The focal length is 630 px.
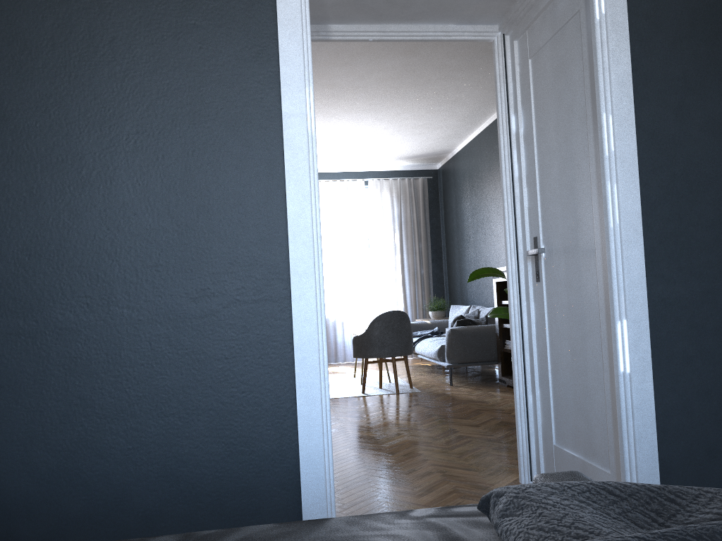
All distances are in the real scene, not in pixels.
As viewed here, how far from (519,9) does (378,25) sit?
651 mm

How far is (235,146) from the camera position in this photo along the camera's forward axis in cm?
196

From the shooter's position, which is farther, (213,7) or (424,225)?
(424,225)

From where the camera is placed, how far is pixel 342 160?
30.1 feet

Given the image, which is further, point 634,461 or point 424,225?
point 424,225

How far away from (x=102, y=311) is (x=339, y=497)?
1.57 m

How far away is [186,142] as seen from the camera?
1.94 meters

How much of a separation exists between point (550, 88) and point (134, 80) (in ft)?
5.58

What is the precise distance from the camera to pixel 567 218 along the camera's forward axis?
2579 millimetres

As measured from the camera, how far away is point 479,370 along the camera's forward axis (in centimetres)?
761

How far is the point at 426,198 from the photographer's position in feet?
31.9

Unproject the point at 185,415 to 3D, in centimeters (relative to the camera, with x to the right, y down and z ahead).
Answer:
(-53, 41, 190)

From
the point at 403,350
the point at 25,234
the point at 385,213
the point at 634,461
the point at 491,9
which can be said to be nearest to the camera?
the point at 25,234

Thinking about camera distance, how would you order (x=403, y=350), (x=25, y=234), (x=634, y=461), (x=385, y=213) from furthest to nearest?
1. (x=385, y=213)
2. (x=403, y=350)
3. (x=634, y=461)
4. (x=25, y=234)

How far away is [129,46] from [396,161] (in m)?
7.73

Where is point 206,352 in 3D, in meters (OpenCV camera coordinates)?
(-0.47, 0.22, 1.92)

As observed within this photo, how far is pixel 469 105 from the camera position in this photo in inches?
270

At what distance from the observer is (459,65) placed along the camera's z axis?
5.64m

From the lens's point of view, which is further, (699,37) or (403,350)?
(403,350)

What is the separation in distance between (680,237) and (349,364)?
7.25m

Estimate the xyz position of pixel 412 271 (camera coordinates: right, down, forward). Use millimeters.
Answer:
(796, -137, 9607)

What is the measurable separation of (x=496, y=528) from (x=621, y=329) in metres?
1.46

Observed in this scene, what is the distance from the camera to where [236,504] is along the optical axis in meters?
1.91
